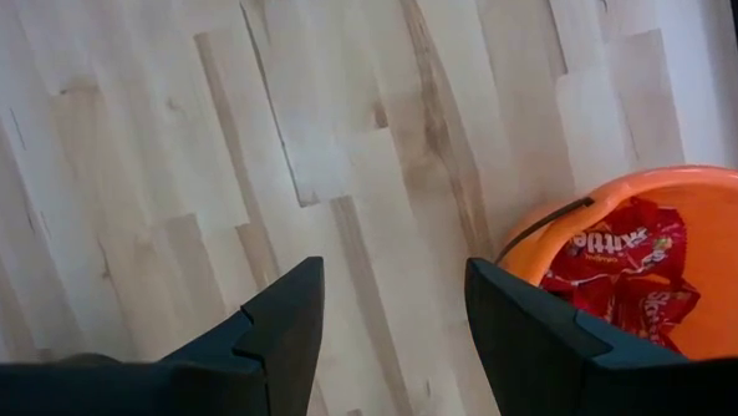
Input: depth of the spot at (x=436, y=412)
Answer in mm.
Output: 350 mm.
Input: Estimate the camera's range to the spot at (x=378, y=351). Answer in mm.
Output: 346 mm.
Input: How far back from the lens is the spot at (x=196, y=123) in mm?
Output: 328 mm.
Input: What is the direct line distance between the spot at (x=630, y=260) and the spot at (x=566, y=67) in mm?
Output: 154 mm.
